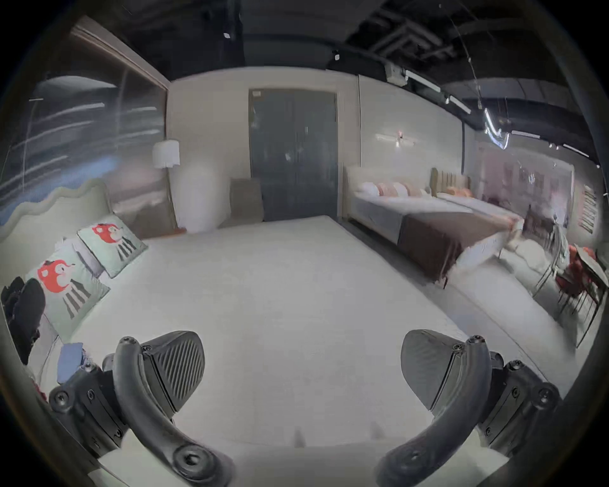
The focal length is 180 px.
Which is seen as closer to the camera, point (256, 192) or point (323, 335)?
point (323, 335)

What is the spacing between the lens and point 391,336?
42.1 cm

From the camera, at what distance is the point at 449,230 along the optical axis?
1225 mm

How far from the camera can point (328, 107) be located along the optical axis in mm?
2422

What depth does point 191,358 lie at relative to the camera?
0.069 meters

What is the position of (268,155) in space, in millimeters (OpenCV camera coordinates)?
(-562, -1382, 2535)

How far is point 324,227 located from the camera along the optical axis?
4.080 feet

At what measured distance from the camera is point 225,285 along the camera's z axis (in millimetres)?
647

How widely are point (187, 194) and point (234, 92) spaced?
1.766m

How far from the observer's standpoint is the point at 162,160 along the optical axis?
60.17 inches

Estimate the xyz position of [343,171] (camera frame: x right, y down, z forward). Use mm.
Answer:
(667, -1264, 2919)

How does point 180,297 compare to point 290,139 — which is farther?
point 290,139

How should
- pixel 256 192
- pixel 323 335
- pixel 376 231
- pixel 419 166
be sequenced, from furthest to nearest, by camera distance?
pixel 419 166
pixel 376 231
pixel 256 192
pixel 323 335

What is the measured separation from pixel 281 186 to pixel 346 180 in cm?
109.4

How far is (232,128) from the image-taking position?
222.4cm

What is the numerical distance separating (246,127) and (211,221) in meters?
1.573

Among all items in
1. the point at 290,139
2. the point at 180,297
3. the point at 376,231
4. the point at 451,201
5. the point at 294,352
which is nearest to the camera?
the point at 294,352

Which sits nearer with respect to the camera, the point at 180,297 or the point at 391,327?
the point at 391,327

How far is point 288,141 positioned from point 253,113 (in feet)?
2.371

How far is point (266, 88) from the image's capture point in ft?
6.798

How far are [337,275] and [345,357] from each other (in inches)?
14.45

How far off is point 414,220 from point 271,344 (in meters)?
1.701

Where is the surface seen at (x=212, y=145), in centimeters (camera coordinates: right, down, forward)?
(-139.3, -150.5, 222.8)
